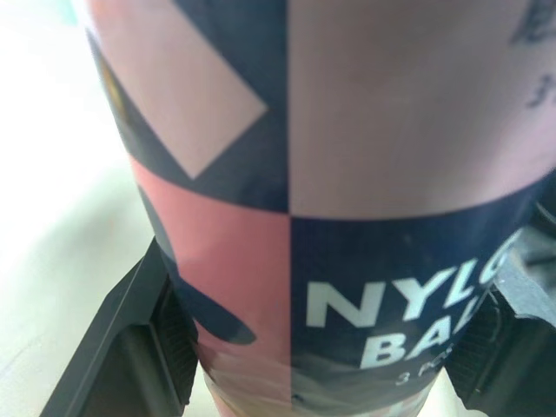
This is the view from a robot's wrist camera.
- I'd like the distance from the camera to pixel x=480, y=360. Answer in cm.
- The camera is 6.2 centimetres from pixel x=480, y=360.
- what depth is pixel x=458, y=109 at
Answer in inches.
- Roughly 1.5 inches.
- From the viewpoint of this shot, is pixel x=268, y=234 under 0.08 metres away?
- Yes.
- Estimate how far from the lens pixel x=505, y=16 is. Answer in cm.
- 3.3 centimetres, roughly.
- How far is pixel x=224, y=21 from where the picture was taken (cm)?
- It's about 3.6 centimetres away.
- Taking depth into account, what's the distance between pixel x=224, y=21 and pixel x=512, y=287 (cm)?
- Roughly 6.4 centimetres in a straight line.
